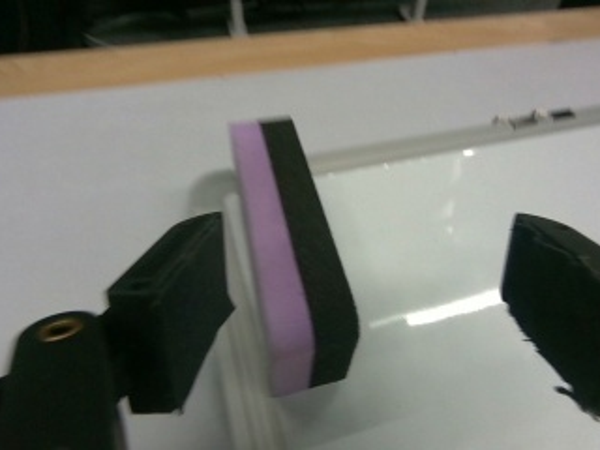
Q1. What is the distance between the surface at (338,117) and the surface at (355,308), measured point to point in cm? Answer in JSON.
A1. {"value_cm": 18.7}

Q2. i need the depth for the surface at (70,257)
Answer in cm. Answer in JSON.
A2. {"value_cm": 20.6}

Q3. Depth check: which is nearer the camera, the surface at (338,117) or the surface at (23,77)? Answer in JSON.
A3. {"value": "surface at (338,117)"}

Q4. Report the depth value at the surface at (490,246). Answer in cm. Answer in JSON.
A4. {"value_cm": 20.1}

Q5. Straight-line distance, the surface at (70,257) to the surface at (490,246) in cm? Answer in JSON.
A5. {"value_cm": 20.9}

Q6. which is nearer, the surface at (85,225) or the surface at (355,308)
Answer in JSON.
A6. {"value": "surface at (355,308)"}

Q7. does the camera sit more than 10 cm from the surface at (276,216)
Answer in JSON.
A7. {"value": true}

